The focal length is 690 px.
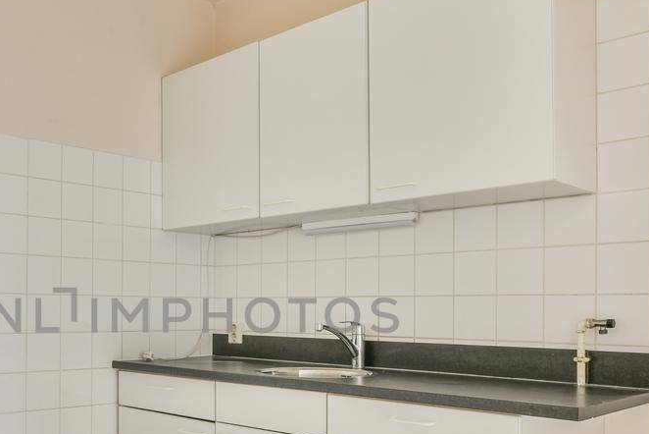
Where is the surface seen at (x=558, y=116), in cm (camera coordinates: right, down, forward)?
(61, -26, 218)

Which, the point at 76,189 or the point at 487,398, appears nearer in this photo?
the point at 487,398

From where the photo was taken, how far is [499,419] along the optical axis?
6.09 ft

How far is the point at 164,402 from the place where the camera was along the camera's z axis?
261 centimetres

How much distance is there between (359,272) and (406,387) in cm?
80

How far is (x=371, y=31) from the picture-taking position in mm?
2524

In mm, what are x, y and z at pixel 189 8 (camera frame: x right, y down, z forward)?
(-669, -979, 3403)

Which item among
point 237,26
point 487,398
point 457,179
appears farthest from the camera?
point 237,26

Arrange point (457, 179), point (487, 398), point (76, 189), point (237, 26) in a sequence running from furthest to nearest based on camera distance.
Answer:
point (237, 26) > point (76, 189) > point (457, 179) > point (487, 398)

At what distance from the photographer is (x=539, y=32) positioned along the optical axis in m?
2.21

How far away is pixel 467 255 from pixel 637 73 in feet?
2.33

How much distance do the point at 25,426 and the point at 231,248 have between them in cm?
127

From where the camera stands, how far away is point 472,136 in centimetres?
227

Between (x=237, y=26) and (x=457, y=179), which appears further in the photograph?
(x=237, y=26)

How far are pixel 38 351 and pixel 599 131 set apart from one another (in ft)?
6.73

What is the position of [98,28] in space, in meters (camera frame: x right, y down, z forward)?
(-0.97, -0.79, 2.94)

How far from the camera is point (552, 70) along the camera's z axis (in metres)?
2.18

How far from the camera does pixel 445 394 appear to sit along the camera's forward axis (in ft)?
6.37

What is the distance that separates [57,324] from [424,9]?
1.72 m

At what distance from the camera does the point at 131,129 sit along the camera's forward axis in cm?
303

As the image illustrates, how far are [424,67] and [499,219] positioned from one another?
0.57m

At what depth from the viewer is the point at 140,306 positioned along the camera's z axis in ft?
9.66
